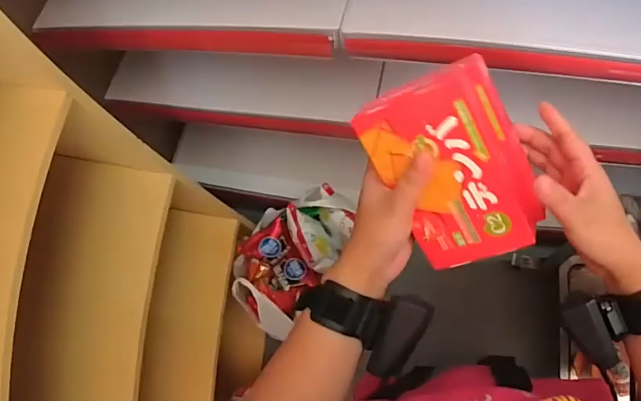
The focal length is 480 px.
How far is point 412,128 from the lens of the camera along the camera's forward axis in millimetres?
333

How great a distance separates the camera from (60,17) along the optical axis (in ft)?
2.763

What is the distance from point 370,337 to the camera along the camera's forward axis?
0.379 meters

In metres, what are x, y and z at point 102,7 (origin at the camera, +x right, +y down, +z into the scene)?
(-0.453, -0.349, 0.832)

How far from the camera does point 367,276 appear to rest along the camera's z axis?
1.235 ft

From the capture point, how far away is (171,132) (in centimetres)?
142.2

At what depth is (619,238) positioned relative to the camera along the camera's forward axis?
0.300 meters

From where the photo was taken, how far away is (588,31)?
548mm

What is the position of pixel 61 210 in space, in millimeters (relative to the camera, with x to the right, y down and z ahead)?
(-448, 34, 739)

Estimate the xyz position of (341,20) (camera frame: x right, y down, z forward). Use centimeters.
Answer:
(2.4, -25.0, 64.5)

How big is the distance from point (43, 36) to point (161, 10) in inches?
12.33

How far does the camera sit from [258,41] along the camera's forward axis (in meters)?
0.696

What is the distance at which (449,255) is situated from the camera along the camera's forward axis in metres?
0.382
